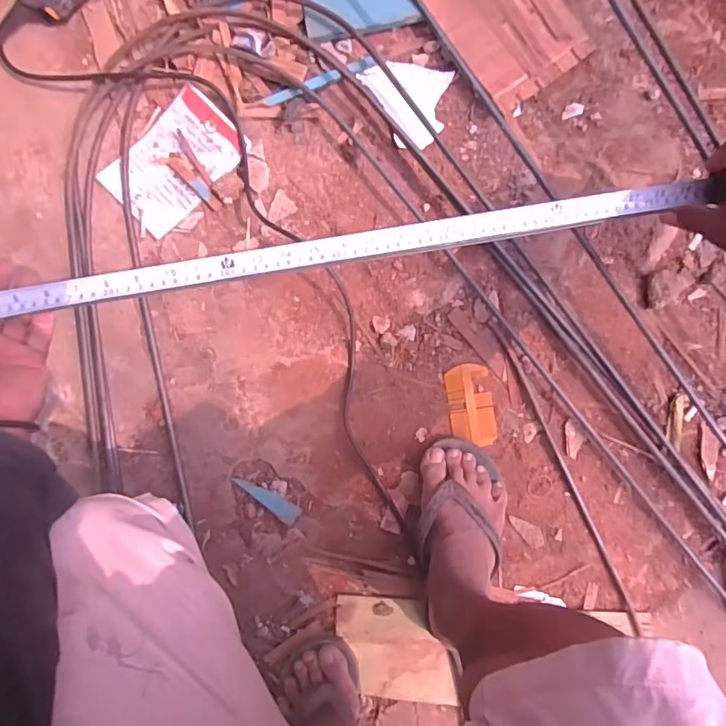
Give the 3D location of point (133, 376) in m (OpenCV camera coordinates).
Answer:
(-0.293, 0.020, 0.653)

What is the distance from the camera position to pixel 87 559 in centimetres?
37.7

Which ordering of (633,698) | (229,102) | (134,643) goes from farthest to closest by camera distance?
(229,102), (134,643), (633,698)

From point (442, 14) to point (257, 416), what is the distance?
523 millimetres

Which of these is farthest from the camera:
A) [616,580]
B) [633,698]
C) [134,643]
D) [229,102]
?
[229,102]

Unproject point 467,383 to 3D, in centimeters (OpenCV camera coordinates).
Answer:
(13.0, 2.7, 62.0)

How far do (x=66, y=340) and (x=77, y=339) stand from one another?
1.5 centimetres

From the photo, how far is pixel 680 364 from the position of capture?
593 mm

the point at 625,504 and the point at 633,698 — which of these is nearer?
the point at 633,698

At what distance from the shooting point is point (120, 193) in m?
0.648

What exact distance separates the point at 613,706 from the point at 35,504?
0.397 metres

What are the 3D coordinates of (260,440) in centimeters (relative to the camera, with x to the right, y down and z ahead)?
(-13.1, 10.1, 64.1)

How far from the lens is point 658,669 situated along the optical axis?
0.631ft

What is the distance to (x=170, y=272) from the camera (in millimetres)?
454

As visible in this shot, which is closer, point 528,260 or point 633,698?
point 633,698

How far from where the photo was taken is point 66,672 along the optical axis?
33.2 cm

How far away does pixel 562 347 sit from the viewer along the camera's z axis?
0.610 m

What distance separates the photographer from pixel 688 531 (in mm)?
592

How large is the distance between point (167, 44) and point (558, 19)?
467mm

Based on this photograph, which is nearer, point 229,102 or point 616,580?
point 616,580

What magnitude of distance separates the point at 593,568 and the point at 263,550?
416 mm

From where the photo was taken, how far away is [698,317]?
0.596 m

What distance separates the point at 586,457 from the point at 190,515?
1.659 ft
